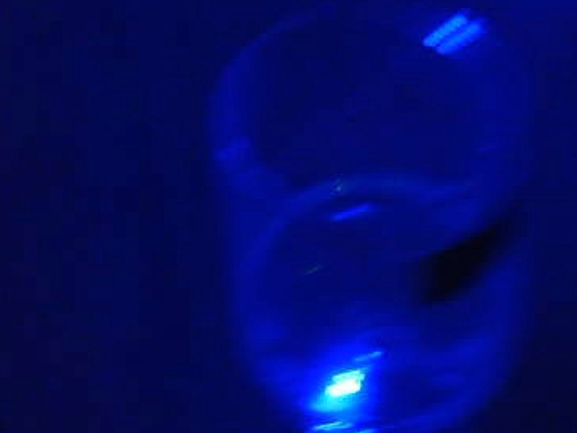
So how far away from us is the point at (482, 3) in this picture? Reply in plain English.
=> About 18.9 inches from the camera.
distance from camera to the point at (477, 344)? Reply in plain English.
=> It's about 6.6 inches away.
Need to know the nearer one: the point at (526, 413) or the point at (432, 312). Reply in plain English.
=> Closer: the point at (432, 312)
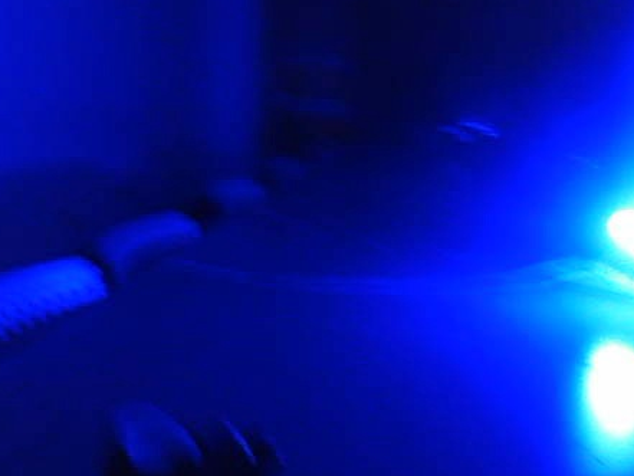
So how far away from us is the point at (48, 311) in this picture? Reply in plain English.
=> About 47.8 inches from the camera.
distance from camera to the point at (301, 365)? Reply in plain English.
=> It's about 40.9 inches away.
Need to know the nearer one: the point at (539, 386) or the point at (617, 261). Reply in plain English.
=> Closer: the point at (539, 386)
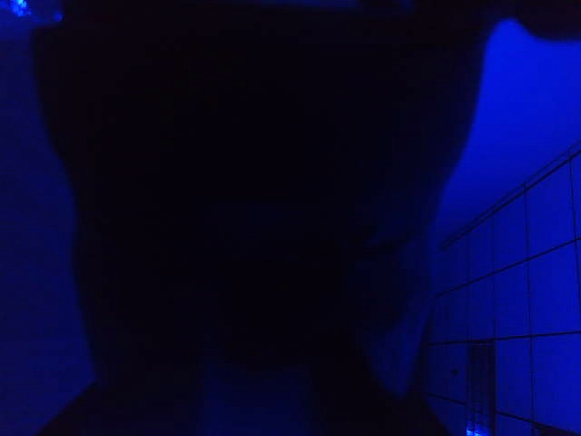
So how far away from us is the point at (61, 235) in this picture? Reply in plain English.
=> About 19.1 inches from the camera.
distance from camera to the point at (18, 406)? Reply in plain English.
=> It's about 17.2 inches away.
Need to know the nearer one: the point at (9, 104) or the point at (22, 400). Reply in plain English.
=> Closer: the point at (9, 104)
